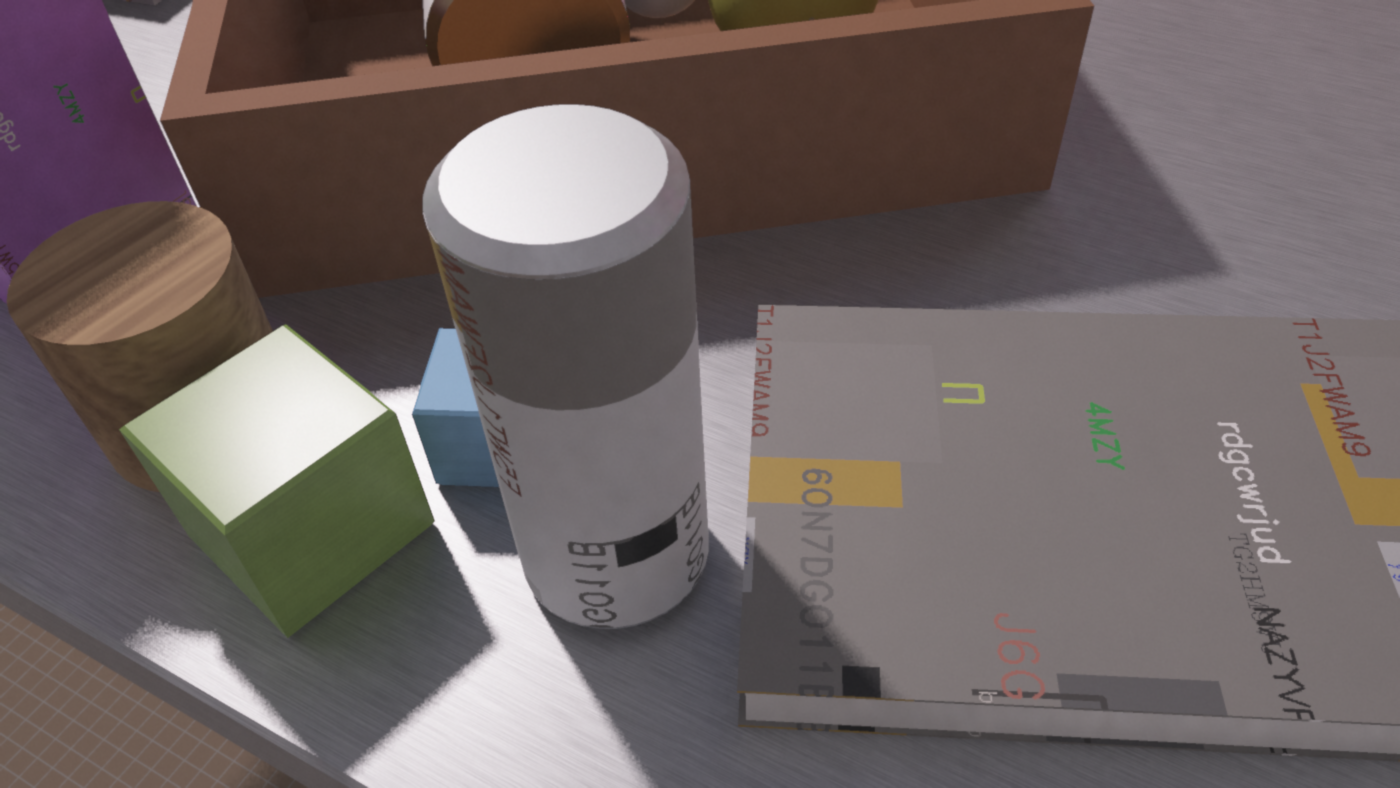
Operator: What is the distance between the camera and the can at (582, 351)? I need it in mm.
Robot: approximately 220 mm
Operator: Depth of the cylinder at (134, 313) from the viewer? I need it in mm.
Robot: approximately 299 mm
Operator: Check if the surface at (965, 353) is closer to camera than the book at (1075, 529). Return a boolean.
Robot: false
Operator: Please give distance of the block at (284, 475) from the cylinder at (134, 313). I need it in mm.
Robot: approximately 68 mm
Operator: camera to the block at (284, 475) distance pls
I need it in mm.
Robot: approximately 276 mm
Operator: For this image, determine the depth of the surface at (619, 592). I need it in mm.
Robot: approximately 285 mm
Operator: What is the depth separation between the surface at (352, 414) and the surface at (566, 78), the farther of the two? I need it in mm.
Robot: approximately 65 mm
